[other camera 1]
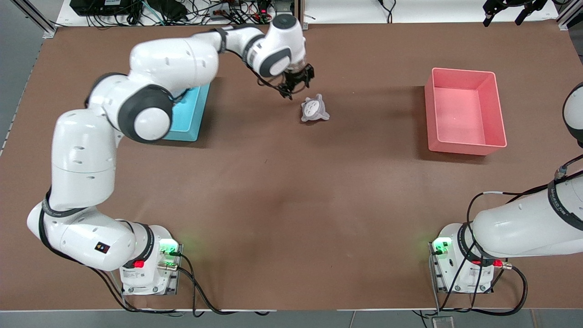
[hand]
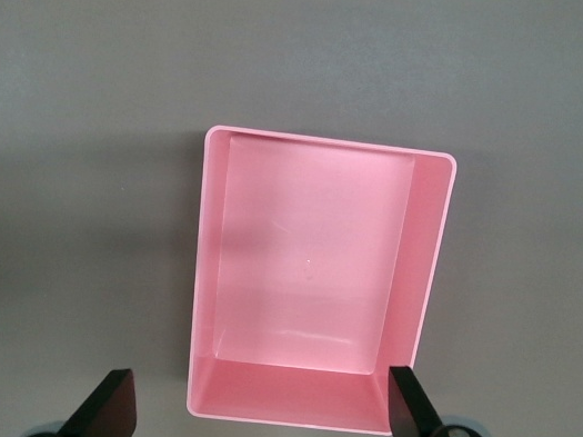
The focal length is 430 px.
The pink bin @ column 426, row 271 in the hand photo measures 240mm across.
